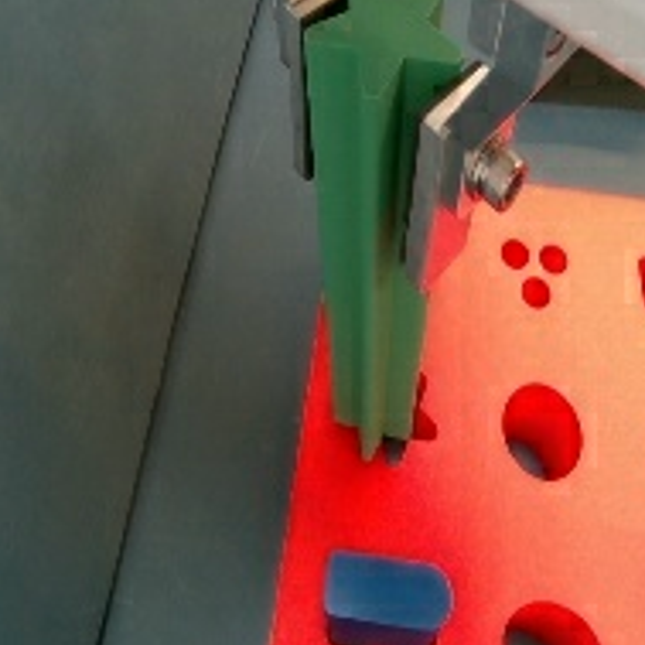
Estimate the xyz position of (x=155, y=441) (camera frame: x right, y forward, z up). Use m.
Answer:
(-0.092, 0.298, -0.049)

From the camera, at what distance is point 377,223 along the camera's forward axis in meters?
0.15

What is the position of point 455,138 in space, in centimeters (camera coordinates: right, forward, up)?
(2.9, 11.5, 3.0)

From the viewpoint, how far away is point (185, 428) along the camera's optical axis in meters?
0.30

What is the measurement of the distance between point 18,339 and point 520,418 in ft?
0.80

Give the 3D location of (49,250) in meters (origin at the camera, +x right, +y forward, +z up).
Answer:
(-0.139, 0.275, 0.028)

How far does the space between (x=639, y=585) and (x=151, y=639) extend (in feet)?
0.71

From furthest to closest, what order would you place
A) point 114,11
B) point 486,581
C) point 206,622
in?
point 114,11 → point 206,622 → point 486,581

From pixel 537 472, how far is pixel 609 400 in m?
0.05

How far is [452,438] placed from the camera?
238mm

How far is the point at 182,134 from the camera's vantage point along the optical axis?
0.35m

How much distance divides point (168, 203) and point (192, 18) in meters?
0.12

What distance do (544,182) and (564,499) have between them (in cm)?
19.4

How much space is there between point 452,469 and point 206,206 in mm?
217

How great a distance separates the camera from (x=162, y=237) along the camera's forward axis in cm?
32.8

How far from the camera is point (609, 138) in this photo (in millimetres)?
374

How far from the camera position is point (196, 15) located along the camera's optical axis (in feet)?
1.27

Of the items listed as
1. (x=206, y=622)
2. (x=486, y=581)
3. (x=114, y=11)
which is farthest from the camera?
(x=114, y=11)

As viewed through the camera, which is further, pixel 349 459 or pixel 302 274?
pixel 302 274

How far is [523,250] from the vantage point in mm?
280

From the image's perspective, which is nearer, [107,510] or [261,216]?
[107,510]

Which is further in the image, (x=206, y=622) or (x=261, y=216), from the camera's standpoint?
(x=261, y=216)

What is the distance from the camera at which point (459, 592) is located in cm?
21.2
